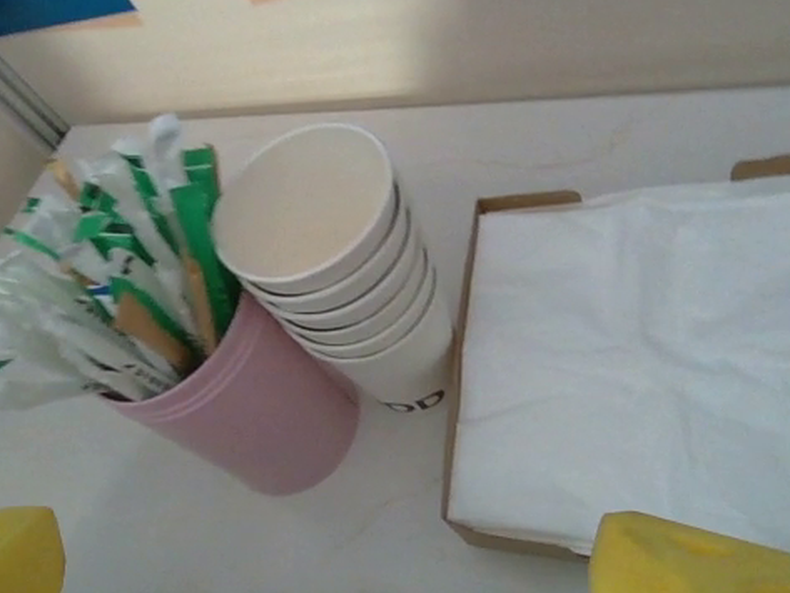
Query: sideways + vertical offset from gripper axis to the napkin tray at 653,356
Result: You'd move 17.2 cm right and 10.4 cm down.
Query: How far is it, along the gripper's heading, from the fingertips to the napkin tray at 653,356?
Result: 22.5 cm along the approach axis.
